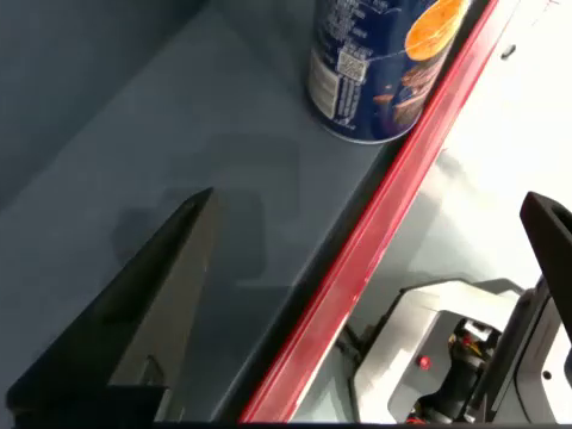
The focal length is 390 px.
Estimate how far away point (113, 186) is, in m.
0.191
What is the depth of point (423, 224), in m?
1.141
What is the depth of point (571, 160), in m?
1.299
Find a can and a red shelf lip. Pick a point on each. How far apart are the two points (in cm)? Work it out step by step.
Can: at (383, 39), depth ≈ 14.4 cm
Red shelf lip: at (277, 398), depth ≈ 17.2 cm
Offset in the image plane ≈ 15.2 cm
Depth offset = 17.2 − 14.4 = 2.8 cm
Total distance = √(offset in the image plane² + depth offset²) = √(15.2² + 2.8²) = 15.5 cm
